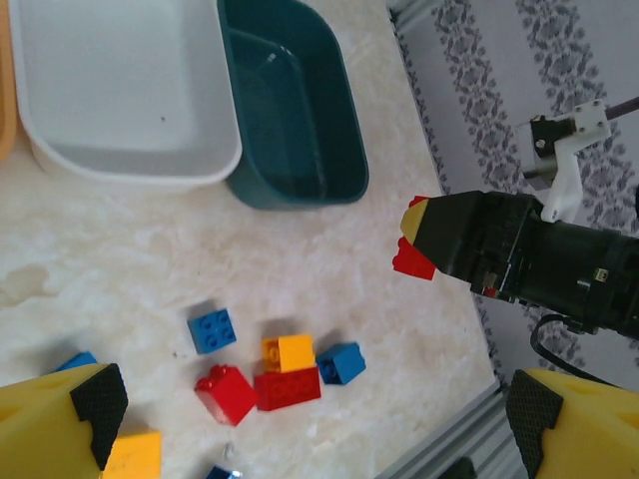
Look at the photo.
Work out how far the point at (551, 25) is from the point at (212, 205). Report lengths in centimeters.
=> 57.6
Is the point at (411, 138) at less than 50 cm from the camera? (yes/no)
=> no
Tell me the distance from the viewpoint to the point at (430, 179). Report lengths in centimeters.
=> 65.5
